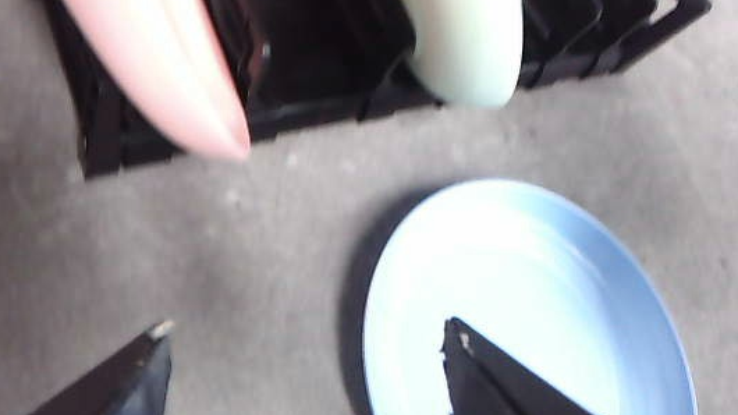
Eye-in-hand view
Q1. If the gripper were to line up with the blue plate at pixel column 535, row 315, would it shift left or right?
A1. right

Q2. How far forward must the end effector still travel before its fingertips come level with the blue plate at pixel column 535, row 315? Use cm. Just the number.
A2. 22

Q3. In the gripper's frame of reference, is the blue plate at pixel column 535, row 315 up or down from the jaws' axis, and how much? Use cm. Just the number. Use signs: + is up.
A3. -13

